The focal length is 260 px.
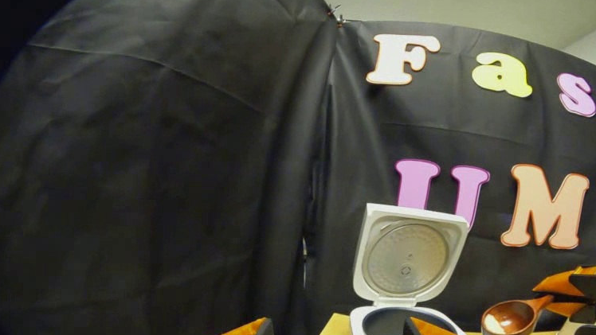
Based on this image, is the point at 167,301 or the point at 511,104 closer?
the point at 167,301

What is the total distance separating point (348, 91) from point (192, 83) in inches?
28.23

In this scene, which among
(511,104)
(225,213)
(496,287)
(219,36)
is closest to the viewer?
(219,36)

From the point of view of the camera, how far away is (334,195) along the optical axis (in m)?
0.88

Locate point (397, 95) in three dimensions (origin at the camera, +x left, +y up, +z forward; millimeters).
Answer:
(-371, 332, 908)

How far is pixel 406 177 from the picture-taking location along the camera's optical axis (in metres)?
0.86

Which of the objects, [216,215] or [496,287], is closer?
[216,215]

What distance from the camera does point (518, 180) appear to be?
627 millimetres

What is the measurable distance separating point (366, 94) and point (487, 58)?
55.3 centimetres

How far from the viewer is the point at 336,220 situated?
0.87 metres

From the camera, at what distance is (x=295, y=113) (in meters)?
0.83

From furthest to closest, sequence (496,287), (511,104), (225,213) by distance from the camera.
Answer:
1. (511,104)
2. (496,287)
3. (225,213)

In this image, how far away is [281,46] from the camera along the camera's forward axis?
2.137ft

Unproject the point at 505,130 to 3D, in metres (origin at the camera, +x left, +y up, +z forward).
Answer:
(-0.713, 0.193, 0.679)

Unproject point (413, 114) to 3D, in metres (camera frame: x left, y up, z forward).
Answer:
(-0.417, 0.238, 0.864)

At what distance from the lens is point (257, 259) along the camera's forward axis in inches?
27.23

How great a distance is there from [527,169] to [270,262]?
93.8 centimetres

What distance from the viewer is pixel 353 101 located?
0.96 m

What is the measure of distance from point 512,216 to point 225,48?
0.98m

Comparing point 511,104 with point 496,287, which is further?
point 511,104

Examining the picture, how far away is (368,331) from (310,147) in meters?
0.66

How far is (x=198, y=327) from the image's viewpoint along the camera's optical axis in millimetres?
395

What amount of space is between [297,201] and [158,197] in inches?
20.43
